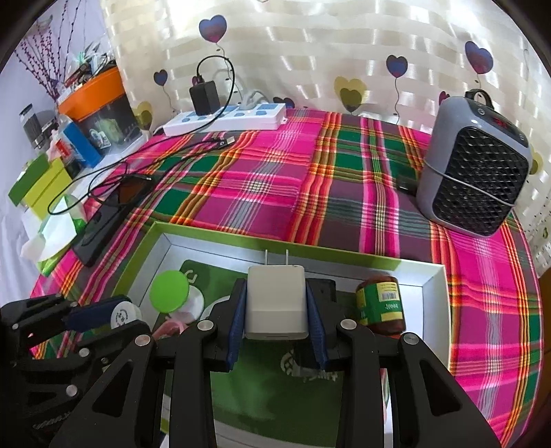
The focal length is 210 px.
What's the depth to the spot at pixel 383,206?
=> That's 7.5 in.
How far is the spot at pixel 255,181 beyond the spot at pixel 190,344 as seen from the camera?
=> 6.7 in more distance.
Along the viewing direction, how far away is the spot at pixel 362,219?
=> I'd estimate 7.5 in.
